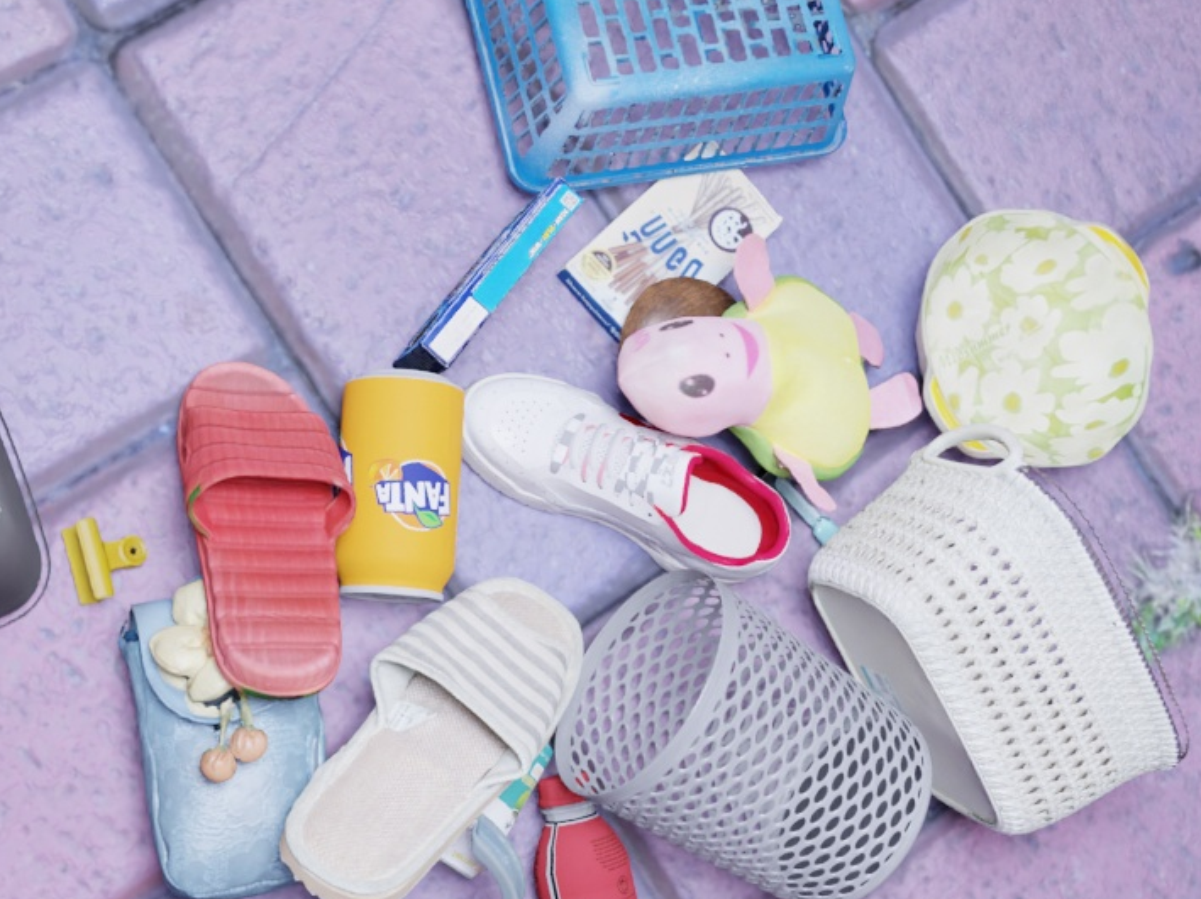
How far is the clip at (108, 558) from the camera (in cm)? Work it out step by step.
Edge pixels: (88, 516), (111, 596)
Actual size ≈ 5.2 cm
Apparent size = √((111 − 88)² + (596 − 516)²) = 83 px
Focal length ≈ 1550 px
Depth = focal length × actual size / apparent size = 1550 × 5.2 / 83 = 97.1 cm
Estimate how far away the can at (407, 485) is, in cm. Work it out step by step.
Edge pixels: (404, 370), (392, 597)
Actual size ≈ 14.6 cm
Apparent size = √((404 − 392)² + (597 − 370)²) = 227 px
Depth = focal length × actual size / apparent size = 1550 × 14.6 / 227 = 99.7 cm
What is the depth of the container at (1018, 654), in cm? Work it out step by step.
Edge pixels: (909, 459), (1107, 795)
Actual size ≈ 25.3 cm
Apparent size = √((1107 − 909)² + (795 − 459)²) = 390 px
Depth = focal length × actual size / apparent size = 1550 × 25.3 / 390 = 100.6 cm
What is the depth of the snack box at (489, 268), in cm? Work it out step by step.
Edge pixels: (566, 183), (412, 370)
Actual size ≈ 16.0 cm
Apparent size = √((566 − 412)² + (370 − 183)²) = 242 px
Depth = focal length × actual size / apparent size = 1550 × 16.0 / 242 = 102.5 cm
